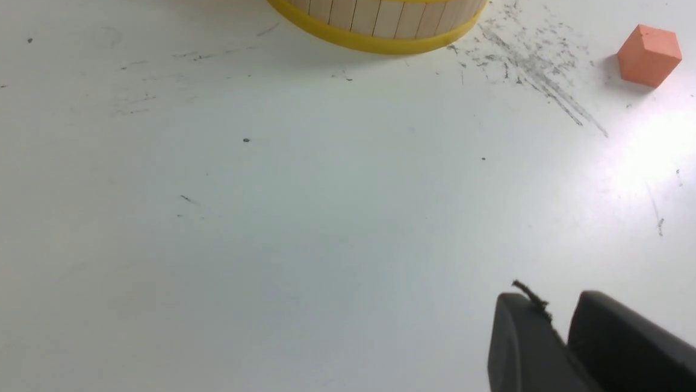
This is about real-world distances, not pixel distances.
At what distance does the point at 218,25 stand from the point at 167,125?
11.2 centimetres

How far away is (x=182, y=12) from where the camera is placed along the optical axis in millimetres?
446

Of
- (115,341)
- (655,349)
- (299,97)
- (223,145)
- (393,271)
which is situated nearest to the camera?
(655,349)

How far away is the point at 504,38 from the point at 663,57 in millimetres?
132

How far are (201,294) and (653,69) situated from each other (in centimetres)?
42.1

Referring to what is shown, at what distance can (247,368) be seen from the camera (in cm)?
30.0

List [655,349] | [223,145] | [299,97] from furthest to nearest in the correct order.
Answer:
[299,97] → [223,145] → [655,349]

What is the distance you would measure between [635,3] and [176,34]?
0.455 meters

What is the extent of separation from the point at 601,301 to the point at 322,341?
227 mm

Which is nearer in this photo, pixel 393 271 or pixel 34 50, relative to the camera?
pixel 393 271

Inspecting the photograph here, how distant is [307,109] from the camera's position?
0.411 metres

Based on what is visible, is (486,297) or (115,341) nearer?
(115,341)

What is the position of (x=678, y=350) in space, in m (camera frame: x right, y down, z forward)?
(0.054, 0.025, 0.090)

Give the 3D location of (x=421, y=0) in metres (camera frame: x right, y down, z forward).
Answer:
(0.057, -0.150, 0.419)

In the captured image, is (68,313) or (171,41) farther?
(171,41)

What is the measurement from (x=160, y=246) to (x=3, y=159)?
0.119 metres

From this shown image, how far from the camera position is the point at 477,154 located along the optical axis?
0.414 metres

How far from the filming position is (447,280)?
351 mm

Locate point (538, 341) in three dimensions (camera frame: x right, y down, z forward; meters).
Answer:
(0.032, 0.024, 0.091)

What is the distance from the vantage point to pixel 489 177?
1.326 ft

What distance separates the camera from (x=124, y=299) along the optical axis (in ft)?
1.018

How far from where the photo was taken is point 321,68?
17.20 inches

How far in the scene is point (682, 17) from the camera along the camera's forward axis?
563 millimetres
